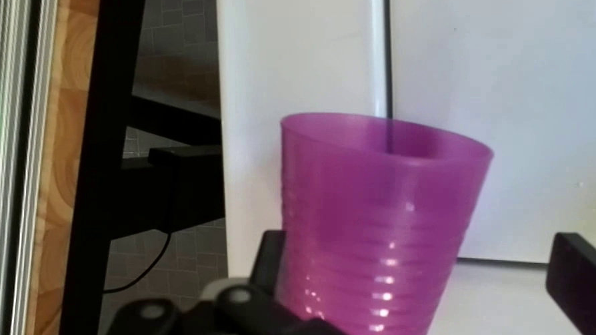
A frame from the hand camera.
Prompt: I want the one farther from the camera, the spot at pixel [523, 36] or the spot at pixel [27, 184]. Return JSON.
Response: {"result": "spot at pixel [27, 184]"}

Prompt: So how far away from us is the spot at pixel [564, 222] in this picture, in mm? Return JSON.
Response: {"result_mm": 185}

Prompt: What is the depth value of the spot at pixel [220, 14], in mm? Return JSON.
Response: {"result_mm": 244}

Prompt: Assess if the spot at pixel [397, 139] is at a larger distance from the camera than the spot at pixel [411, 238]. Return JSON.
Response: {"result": true}

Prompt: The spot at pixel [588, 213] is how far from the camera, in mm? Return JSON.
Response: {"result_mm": 181}

